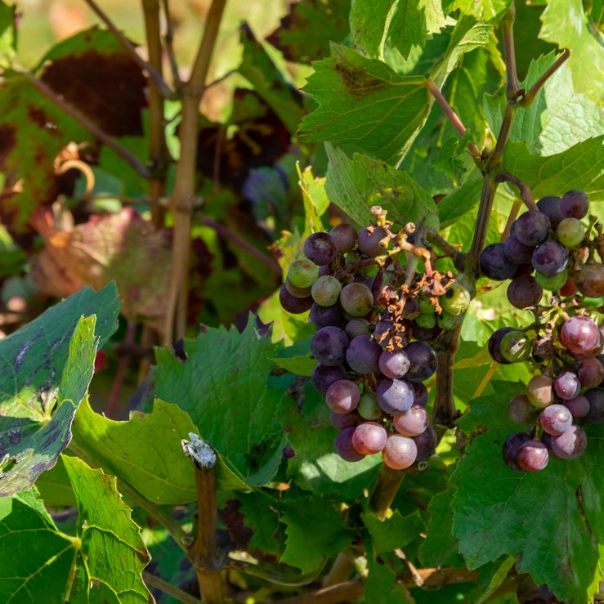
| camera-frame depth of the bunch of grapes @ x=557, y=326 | 64.3 centimetres. |
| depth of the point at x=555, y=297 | 63.7 centimetres. |
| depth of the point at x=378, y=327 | 62.6 centimetres. |
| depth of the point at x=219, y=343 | 80.1 centimetres. |
